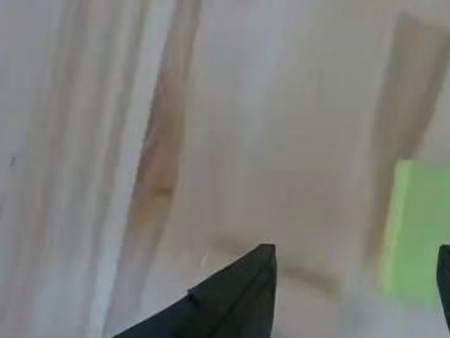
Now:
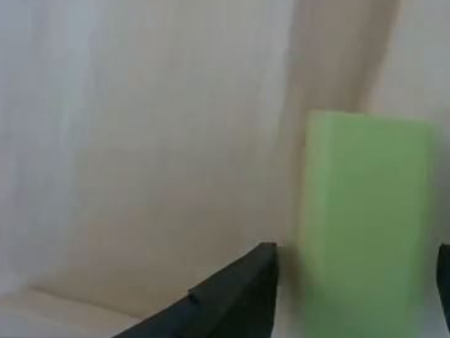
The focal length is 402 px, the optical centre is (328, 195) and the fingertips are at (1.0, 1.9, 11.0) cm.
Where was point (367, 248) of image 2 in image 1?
[424, 239]
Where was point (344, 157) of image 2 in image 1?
[415, 189]
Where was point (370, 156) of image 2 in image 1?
[428, 189]
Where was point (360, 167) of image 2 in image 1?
[423, 195]
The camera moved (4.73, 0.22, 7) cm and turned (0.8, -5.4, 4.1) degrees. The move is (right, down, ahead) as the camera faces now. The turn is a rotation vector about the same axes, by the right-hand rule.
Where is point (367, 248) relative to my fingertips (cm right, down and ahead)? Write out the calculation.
Same point in image 1: (424, 239)
Lens distortion: small
Without the rotation = (424, 239) rotated by (-0.8, 5.4, -4.1) degrees = (468, 237)
Parallax in x = 468 - 367 = 101 px
Pixels from centre = 468 - 328 = 140 px
Depth = (focal length * move right - pixels from centre * move ahead) / parallax = (402 * 4.73 - 140 * 7) / 101 = (1901.46 - 980) / 101 = 921.46 / 101 = 9.1 cm
Right of the camera = (x - centre x) * depth / focal length = (367 - 328) * 9.1 / 402 = 0.9 cm
Down from the camera = (y - centre y) * depth / focal length = (248 - 195) * 9.1 / 402 = 1.2 cm
From the fingertips = (right, down, depth) - fingertips = (0.9, 1.2, 9.1) - (1.0, 1.9, 11.0) = (-0.1, -0.7, -1.9) cm
Would the fingertips close on that exact spot? maybe
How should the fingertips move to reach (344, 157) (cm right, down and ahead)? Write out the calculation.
Same point in image 1: (415, 189)
Lens distortion: small
Without the rotation = (415, 189) rotated by (-0.8, 5.4, -4.1) degrees = (455, 187)
Parallax in x = 455 - 344 = 111 px
Pixels from centre = 455 - 328 = 127 px
Depth = (focal length * move right - pixels from centre * move ahead) / parallax = (402 * 4.73 - 127 * 7) / 111 = (1901.46 - 889) / 111 = 1012.46 / 111 = 9.1 cm
Right of the camera = (x - centre x) * depth / focal length = (344 - 328) * 9.1 / 402 = 0.4 cm
Down from the camera = (y - centre y) * depth / focal length = (157 - 195) * 9.1 / 402 = -0.9 cm
From the fingertips = (right, down, depth) - fingertips = (0.4, -0.9, 9.1) - (1.0, 1.9, 11.0) = (-0.6, -2.8, -1.9) cm
Would the fingertips close on that exact spot? no
